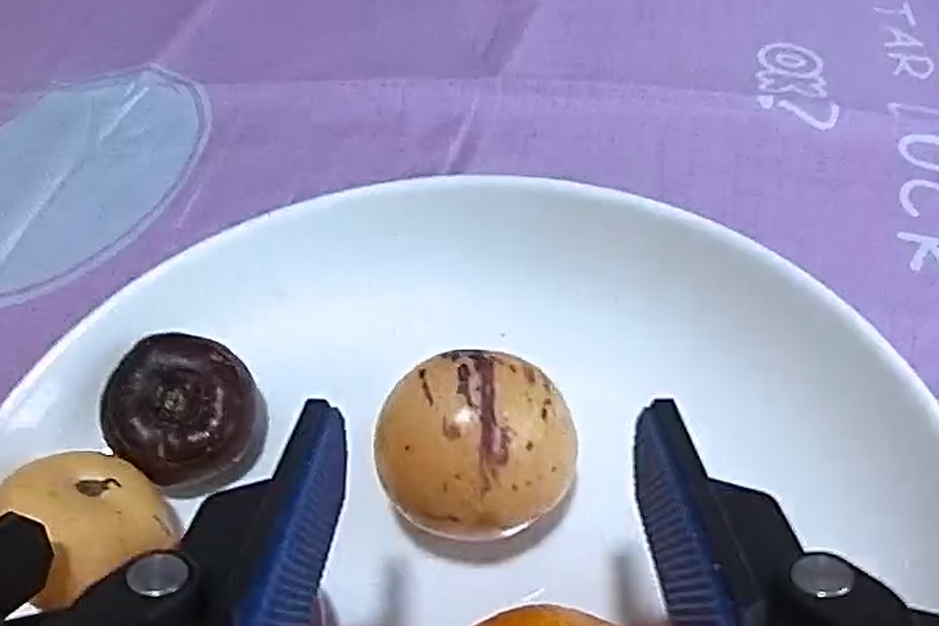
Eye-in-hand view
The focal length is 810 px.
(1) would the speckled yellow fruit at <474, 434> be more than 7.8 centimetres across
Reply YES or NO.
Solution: NO.
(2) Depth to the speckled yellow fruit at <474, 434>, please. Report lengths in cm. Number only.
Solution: 16.1
